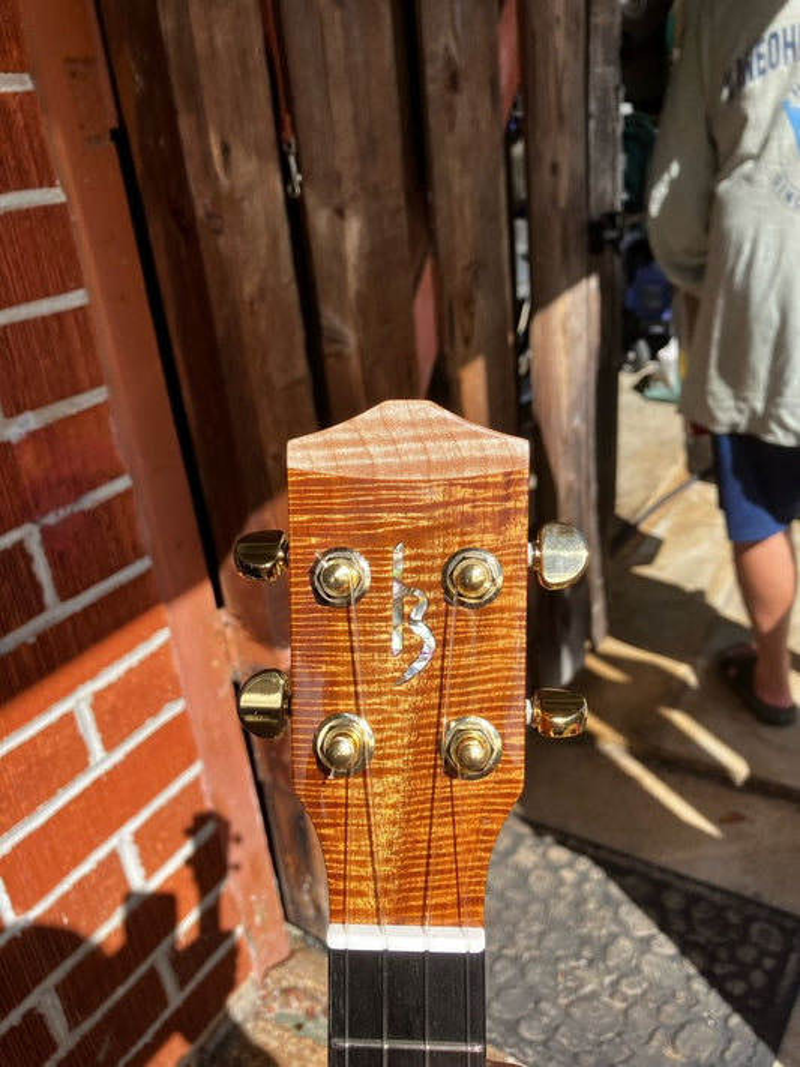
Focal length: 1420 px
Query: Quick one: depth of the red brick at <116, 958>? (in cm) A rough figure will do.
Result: 107 centimetres
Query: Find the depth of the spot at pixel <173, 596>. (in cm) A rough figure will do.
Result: 107 centimetres
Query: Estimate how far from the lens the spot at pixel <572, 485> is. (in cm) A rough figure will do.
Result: 146 centimetres
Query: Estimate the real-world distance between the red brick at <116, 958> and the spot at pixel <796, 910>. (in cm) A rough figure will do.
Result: 58 centimetres
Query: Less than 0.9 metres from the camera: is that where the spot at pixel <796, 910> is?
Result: No
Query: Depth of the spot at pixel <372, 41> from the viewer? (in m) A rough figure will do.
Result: 1.06 metres
